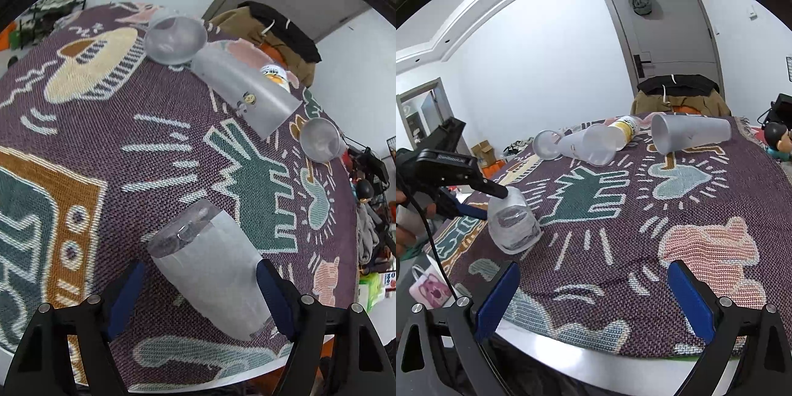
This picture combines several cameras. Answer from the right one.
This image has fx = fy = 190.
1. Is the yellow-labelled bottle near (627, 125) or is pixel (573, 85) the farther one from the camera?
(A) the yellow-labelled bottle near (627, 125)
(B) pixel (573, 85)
(B) pixel (573, 85)
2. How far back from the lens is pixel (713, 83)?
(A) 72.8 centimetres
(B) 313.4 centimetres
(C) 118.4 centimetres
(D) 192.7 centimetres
(A) 72.8 centimetres
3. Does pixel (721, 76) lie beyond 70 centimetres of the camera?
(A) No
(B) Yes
(B) Yes
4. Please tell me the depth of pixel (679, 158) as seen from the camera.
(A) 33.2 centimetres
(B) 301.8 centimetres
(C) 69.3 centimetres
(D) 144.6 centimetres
(A) 33.2 centimetres
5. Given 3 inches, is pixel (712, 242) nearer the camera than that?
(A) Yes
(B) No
(B) No
